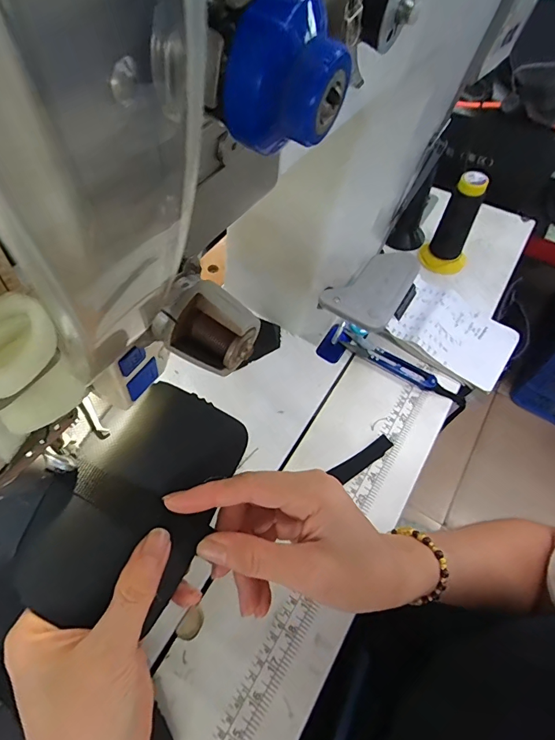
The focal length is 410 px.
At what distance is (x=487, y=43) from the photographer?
0.315m

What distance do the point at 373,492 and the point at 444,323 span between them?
23.5 cm

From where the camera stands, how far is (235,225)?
1.334 feet

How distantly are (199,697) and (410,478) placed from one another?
256 millimetres

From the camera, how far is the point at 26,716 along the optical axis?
17.9 centimetres

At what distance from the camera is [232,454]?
0.234 m

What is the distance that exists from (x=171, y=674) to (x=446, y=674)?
0.681 feet

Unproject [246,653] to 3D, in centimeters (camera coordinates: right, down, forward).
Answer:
(-2.5, 22.7, 33.0)

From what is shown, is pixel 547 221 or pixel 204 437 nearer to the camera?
pixel 204 437

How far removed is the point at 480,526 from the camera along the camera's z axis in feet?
1.120

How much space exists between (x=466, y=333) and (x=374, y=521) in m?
0.266

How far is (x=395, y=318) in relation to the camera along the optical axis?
0.503 m

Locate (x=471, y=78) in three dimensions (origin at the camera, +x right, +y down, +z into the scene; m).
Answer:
(0.158, -0.237, 0.335)

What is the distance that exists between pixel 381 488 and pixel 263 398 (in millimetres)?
152

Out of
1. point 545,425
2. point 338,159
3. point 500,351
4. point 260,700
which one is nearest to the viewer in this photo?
point 338,159

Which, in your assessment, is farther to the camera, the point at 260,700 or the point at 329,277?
the point at 329,277

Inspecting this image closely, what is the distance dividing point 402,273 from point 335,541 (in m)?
0.306

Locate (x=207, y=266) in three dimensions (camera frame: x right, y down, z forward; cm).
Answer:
(-9.0, -13.4, 53.1)

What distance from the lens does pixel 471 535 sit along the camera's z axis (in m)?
0.329

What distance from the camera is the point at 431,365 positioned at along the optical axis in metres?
0.482

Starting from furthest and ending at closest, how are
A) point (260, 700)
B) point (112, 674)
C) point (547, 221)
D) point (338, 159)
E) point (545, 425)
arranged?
point (545, 425)
point (547, 221)
point (260, 700)
point (338, 159)
point (112, 674)

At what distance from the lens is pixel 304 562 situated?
0.204 meters

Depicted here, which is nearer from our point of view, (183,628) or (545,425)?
(183,628)
